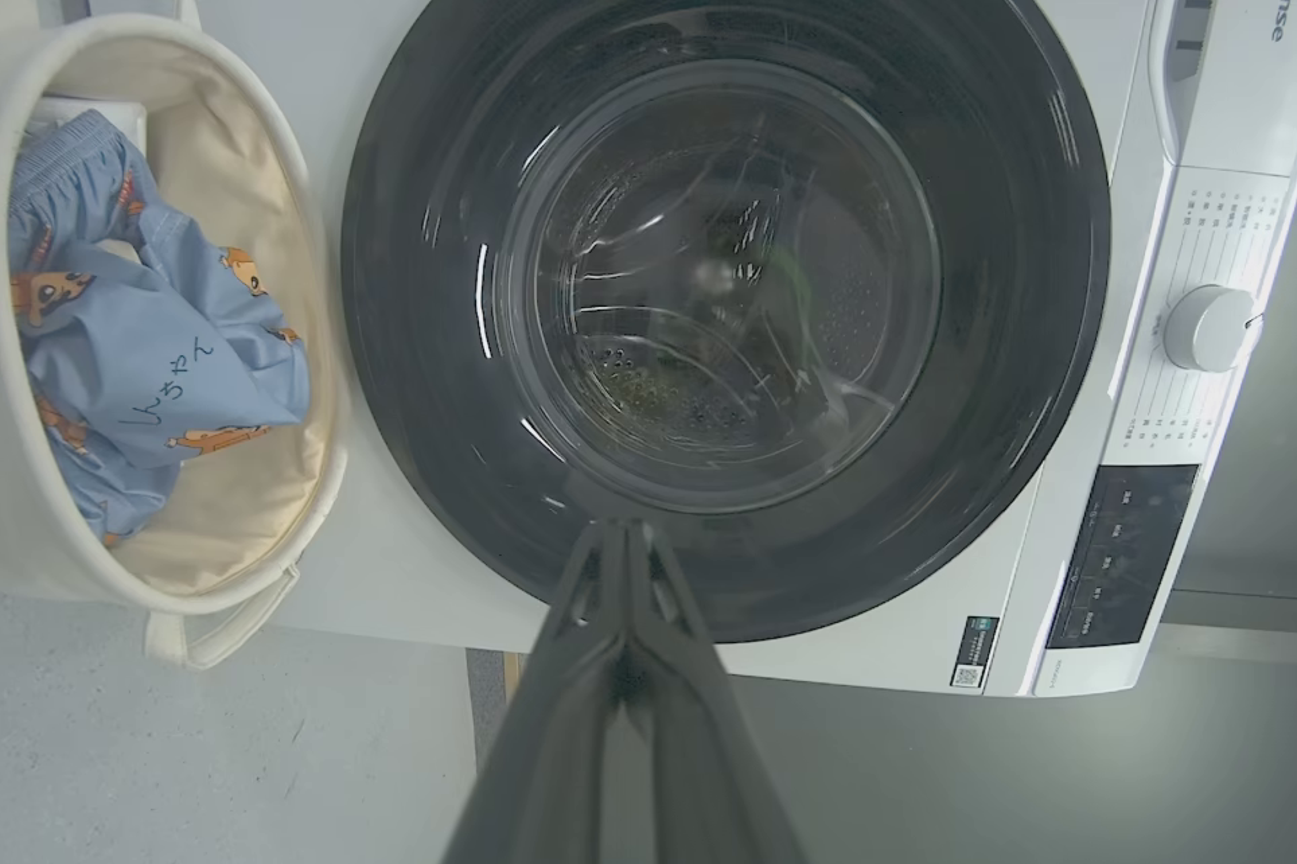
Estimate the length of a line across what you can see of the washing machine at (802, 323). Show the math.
True size ≈ 58.9 cm
Opposite edges: (342, 295), (1249, 351)
Apparent size = √((1249 − 342)² + (351 − 295)²) = 909 px
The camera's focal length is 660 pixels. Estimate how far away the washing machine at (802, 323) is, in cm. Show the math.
Distance = focal length × true size / apparent size = 660 × 58.9 / 909 = 42.8 cm
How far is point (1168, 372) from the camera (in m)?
0.41
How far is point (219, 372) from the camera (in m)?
0.34
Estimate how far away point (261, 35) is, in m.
0.43
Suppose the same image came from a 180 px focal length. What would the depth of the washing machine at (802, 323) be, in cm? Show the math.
Distance = focal length × true size / apparent size = 180 × 58.9 / 909 = 11.7 cm
